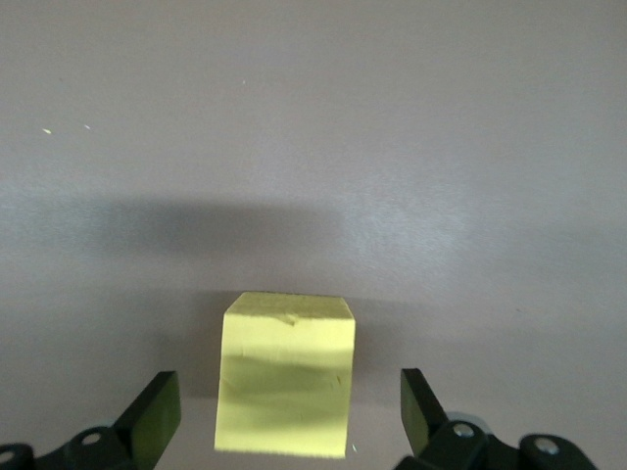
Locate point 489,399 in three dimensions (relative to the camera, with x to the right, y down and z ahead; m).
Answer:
(0.106, 0.099, 0.229)

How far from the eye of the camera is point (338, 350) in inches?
6.24

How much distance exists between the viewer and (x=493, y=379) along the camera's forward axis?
9.01 inches

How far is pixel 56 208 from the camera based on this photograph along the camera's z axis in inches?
8.65

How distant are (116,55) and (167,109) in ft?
0.14

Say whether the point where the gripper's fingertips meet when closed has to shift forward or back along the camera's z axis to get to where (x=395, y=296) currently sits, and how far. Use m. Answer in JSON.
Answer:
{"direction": "forward", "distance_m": 0.062}

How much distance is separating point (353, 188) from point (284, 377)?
11.5 centimetres

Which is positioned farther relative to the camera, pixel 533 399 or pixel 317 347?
pixel 533 399

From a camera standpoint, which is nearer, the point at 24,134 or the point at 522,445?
the point at 522,445

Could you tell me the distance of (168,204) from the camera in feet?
0.73

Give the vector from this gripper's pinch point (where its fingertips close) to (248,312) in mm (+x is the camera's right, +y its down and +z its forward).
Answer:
(-18, -27, 0)

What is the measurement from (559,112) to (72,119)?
28.9 cm

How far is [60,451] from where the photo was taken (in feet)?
0.33

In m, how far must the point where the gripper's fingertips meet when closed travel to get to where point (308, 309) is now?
0.03

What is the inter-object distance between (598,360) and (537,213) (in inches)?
3.87

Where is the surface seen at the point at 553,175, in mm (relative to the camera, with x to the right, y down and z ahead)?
(143, -37, 227)

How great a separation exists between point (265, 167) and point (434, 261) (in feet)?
0.38

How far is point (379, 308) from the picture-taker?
22.6 centimetres

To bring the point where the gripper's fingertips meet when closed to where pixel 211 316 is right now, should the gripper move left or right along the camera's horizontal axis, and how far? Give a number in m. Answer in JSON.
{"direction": "left", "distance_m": 0.051}

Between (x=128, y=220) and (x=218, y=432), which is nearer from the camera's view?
(x=218, y=432)

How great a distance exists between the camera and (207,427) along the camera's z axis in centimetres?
22.5

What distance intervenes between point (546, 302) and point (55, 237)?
295 mm

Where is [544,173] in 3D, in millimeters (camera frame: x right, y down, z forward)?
(138, -38, 227)

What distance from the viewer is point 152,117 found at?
0.22 meters

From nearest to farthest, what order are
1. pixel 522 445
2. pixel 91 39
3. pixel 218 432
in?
pixel 522 445
pixel 218 432
pixel 91 39

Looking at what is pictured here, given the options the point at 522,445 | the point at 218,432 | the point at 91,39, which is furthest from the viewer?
the point at 91,39

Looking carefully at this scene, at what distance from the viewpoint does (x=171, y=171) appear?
8.70 inches
